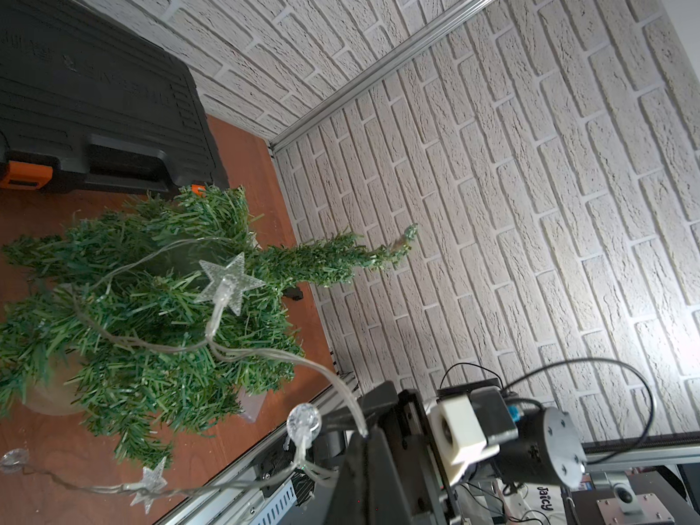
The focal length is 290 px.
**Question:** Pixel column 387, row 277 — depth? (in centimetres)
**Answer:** 83.8 cm

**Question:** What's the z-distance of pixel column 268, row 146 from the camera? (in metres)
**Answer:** 0.962 m

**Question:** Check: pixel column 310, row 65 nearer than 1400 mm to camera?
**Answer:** yes

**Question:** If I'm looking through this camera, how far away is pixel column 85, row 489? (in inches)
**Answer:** 14.3 in

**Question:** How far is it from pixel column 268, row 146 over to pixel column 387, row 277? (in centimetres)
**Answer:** 54.3 cm

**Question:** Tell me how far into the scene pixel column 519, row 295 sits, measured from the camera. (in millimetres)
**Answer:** 679 mm

